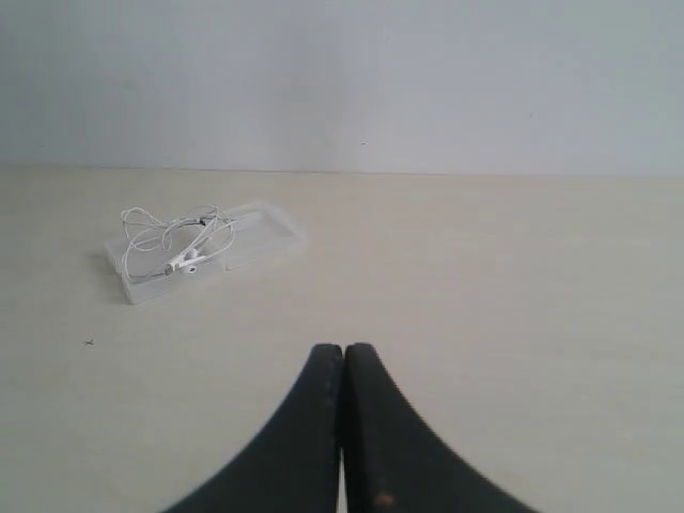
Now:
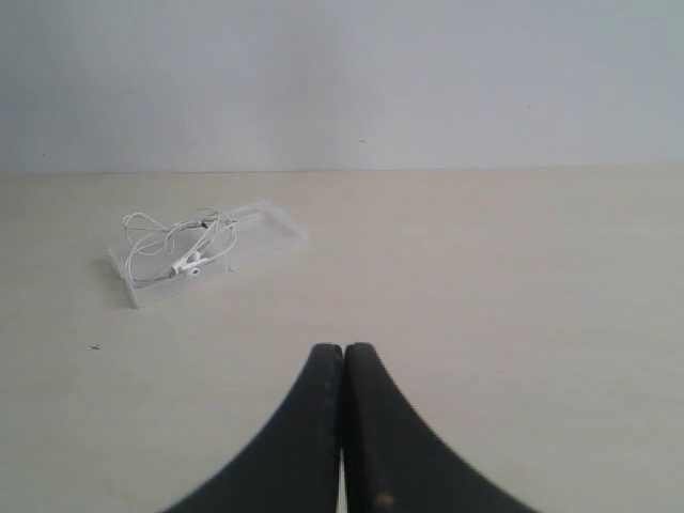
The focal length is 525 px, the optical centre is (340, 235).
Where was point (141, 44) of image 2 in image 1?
[143, 39]
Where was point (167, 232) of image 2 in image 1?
[165, 228]
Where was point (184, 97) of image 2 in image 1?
[185, 94]
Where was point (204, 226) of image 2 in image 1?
[202, 223]
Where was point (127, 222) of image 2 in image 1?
[125, 217]
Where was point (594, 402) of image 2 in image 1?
[589, 411]
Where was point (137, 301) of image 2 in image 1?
[133, 298]
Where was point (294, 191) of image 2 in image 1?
[293, 191]
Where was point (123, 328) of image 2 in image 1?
[118, 324]
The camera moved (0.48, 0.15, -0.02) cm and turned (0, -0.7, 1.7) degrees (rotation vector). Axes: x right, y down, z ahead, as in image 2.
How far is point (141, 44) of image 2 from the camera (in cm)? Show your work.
Same point in image 1: (143, 39)
Lens distortion: small
With the camera's turn undone = (143, 39) rotated by (0, 0.7, -1.7) degrees = (145, 46)
Disparity in x = 145 − 141 = 4 px, too small to triangulate
Depth ≈ 70.8 cm
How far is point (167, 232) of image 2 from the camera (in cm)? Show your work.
Same point in image 1: (165, 228)
Lens distortion: small
With the camera's turn undone = (165, 228) rotated by (0, 0.7, -1.7) degrees = (172, 233)
Disparity in x = 172 − 167 = 5 px, too small to triangulate
Depth ≈ 61.7 cm
